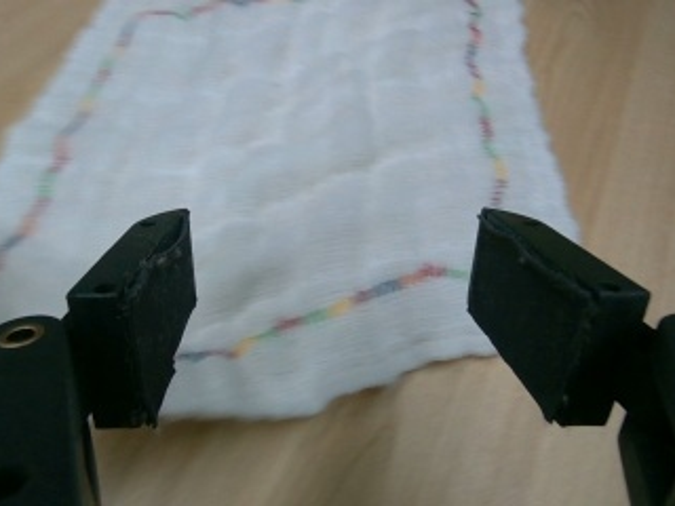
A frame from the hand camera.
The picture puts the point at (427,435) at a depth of 15.9 centimetres.
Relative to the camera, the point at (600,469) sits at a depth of 15.7 centimetres.
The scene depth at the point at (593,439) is 16.1 centimetres.
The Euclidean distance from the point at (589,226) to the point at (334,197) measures 11.1 centimetres.
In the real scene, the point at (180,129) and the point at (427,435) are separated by 17.6 centimetres, point to point.
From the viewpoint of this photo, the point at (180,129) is 22.1 centimetres away.
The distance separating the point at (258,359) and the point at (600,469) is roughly 12.0 centimetres.
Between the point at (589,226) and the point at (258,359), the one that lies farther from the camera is the point at (589,226).
